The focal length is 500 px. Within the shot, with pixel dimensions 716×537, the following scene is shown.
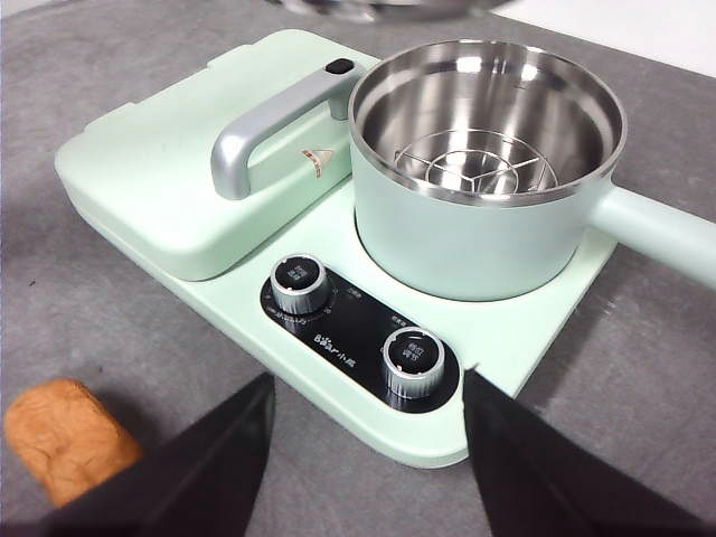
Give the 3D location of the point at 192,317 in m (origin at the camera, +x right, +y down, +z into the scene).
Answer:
(-0.127, 0.037, 0.369)

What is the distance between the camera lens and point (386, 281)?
0.319 metres

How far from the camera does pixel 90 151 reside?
0.358m

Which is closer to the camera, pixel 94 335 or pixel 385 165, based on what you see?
pixel 385 165

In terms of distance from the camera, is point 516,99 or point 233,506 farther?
point 516,99

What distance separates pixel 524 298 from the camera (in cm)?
30.8

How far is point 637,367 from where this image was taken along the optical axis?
0.338m

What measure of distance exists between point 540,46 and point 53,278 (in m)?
0.581

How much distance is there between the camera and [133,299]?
1.249 feet

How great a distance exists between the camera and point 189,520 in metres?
0.077

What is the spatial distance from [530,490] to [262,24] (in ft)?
2.330

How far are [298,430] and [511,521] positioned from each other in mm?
238

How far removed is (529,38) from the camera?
63.3 centimetres

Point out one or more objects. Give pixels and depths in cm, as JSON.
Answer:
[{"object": "chrome handle", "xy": [263, 138], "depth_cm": 31.0}]

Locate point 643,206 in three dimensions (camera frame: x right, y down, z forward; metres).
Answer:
(0.146, -0.032, 0.267)

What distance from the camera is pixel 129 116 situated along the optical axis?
38.8 centimetres

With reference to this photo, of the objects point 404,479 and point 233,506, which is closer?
point 233,506

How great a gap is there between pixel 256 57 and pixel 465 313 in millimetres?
296
